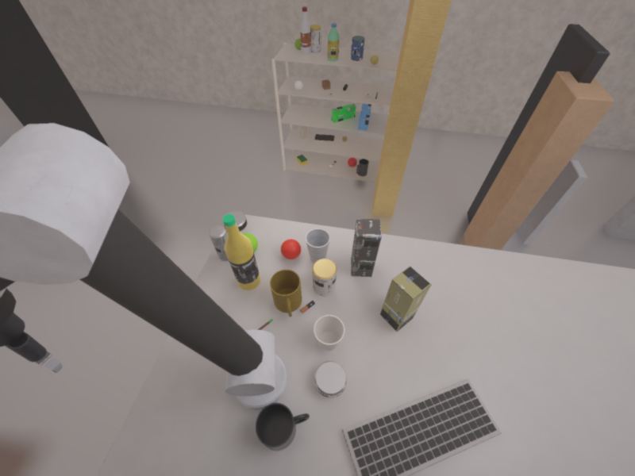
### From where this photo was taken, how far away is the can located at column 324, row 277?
0.889 metres

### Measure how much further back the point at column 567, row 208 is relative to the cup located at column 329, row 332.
1.269 metres

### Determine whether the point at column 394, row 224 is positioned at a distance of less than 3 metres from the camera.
yep

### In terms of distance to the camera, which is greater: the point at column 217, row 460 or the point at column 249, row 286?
the point at column 249, row 286

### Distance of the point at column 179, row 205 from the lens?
2.188 metres

